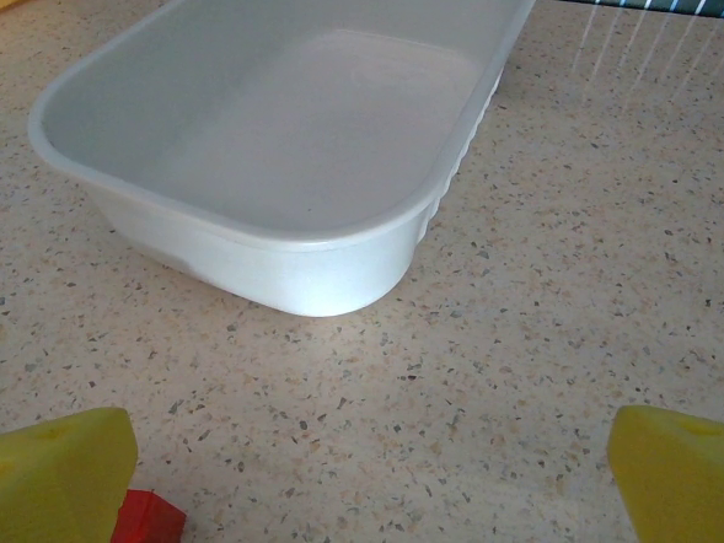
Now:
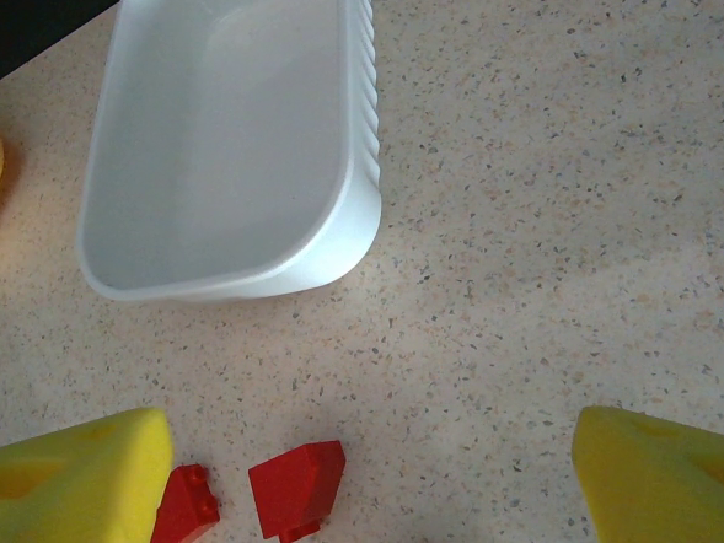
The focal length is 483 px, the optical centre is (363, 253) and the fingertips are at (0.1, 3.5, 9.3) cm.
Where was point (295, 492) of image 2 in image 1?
out of view
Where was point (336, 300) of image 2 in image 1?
[290, 339]
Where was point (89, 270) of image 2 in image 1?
[40, 116]
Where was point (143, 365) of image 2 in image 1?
[2, 273]
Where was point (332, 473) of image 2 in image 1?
out of view
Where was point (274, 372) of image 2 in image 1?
[160, 378]
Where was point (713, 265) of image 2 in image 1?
out of view
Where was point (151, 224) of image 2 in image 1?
[139, 137]
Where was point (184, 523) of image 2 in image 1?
out of view
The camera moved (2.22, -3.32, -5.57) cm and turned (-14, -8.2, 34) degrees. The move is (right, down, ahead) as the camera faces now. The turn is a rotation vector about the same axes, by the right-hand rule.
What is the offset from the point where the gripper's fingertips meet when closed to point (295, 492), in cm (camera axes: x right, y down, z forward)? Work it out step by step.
Match in image 1: out of view, so can't triangulate
Depth: about 19.9 cm
Right of the camera = (x - centre x) * depth / focal length = (295 - 363) * 19.9 / 483 = -2.8 cm
Down from the camera = (y - centre y) * depth / focal length = (492 - 253) * 19.9 / 483 = 9.8 cm
Offset = (right, down, depth) - fingertips = (-2.8, 9.8, 19.9) - (0.1, 3.5, 9.3) = (-2.9, 6.3, 10.6) cm
Between the fingers? no
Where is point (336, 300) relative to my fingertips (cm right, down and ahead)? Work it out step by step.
Match in image 1: (290, 339)
Lens distortion: small
Corrected for the turn = (290, 339) rotated by (14, 8.2, -34) degrees = (382, 232)
Shift in y = 232 - 300 = -68 px
Pixels from centre = 232 - 253 = -21 px
Depth = (focal length * move down - pixels from centre * move ahead) / shift = (483 * (-3.32) - (-21) * (-5.57)) / (-68) = (-1603.56 - 116.97) / (-68) = -1720.53 / (-68) = 25.3 cm
Right of the camera = (x - centre x) * depth / focal length = (336 - 363) * 25.3 / 483 = -1.4 cm
Down from the camera = (y - centre y) * depth / focal length = (300 - 253) * 25.3 / 483 = 2.5 cm
Offset = (right, down, depth) - fingertips = (-1.4, 2.5, 25.3) - (0.1, 3.5, 9.3) = (-1.5, -1.0, 16.0) cm
Between the fingers? no
